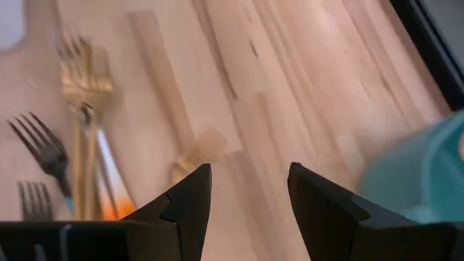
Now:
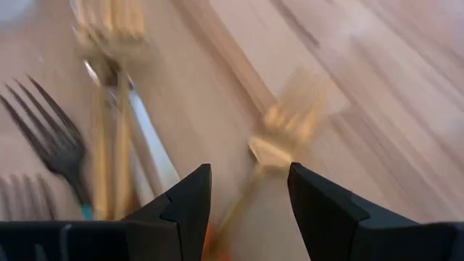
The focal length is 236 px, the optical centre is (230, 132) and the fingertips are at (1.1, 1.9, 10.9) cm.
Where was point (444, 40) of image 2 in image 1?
[321, 106]
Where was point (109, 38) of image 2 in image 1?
[86, 90]
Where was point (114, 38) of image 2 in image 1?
[89, 90]
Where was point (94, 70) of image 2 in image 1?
[74, 107]
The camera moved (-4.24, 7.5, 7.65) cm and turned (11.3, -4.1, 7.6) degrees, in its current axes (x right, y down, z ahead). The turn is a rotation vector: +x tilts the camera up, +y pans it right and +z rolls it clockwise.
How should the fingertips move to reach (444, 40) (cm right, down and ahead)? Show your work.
Match in image 1: (321, 106)
Lens distortion: small
Corrected for the turn = (321, 106) rotated by (-11.3, 4.1, -7.6) degrees = (339, 139)
Disparity in x = 339 - 444 = -105 px
Pixels from centre = 339 - 230 = 109 px
Depth = (focal length * move right - pixels from centre * move ahead) / disparity = (236 * (-4.24) - 109 * 7.65) / (-105) = (-1000.64 - 833.85) / (-105) = -1834.49 / (-105) = 17.5 cm
Right of the camera = (x - centre x) * depth / focal length = (444 - 230) * 17.5 / 236 = 15.9 cm
Down from the camera = (y - centre y) * depth / focal length = (40 - 132) * 17.5 / 236 = -6.8 cm
Offset = (right, down, depth) - fingertips = (15.9, -6.8, 17.5) - (1.1, 1.9, 10.9) = (14.8, -8.7, 6.6) cm
If I closed now, would that point be between the fingertips? no
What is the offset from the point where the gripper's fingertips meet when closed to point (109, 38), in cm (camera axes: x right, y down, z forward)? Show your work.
Match in image 1: (86, 90)
Lens distortion: small
Corrected for the turn = (86, 90) rotated by (-11.3, 4.1, -7.6) degrees = (108, 155)
Disparity in y = 155 - 38 = 117 px
Pixels from centre = 155 - 132 = 23 px
Depth = (focal length * move down - pixels from centre * move ahead) / disparity = (236 * 7.5 - 23 * 7.65) / 117 = (1770 - 175.95) / 117 = 1594.05 / 117 = 13.6 cm
Right of the camera = (x - centre x) * depth / focal length = (109 - 230) * 13.6 / 236 = -7.0 cm
Down from the camera = (y - centre y) * depth / focal length = (38 - 132) * 13.6 / 236 = -5.4 cm
Offset = (right, down, depth) - fingertips = (-7.0, -5.4, 13.6) - (1.1, 1.9, 10.9) = (-8.1, -7.3, 2.7) cm
If I closed now, would that point be between the fingertips? no
